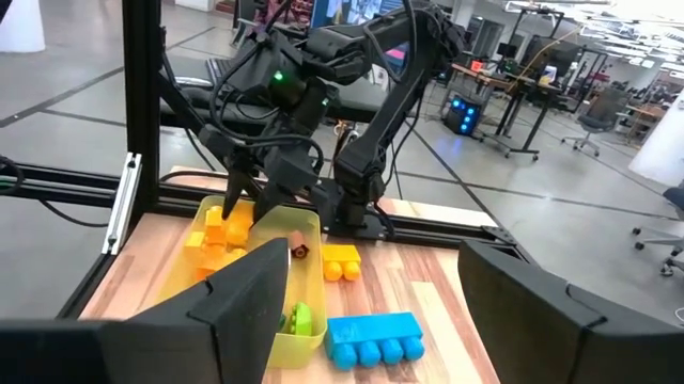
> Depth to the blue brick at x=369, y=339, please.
Its depth is about 43.1 centimeters.
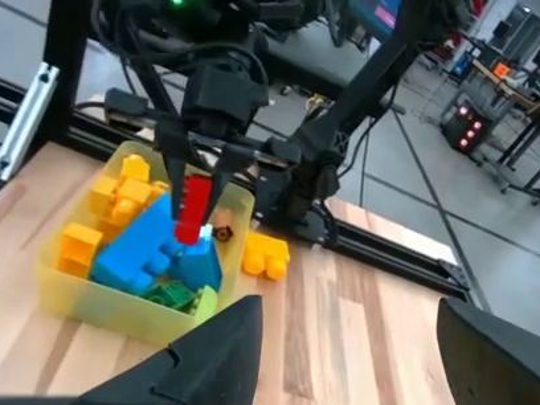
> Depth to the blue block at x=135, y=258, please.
Its depth is about 44.1 centimeters.
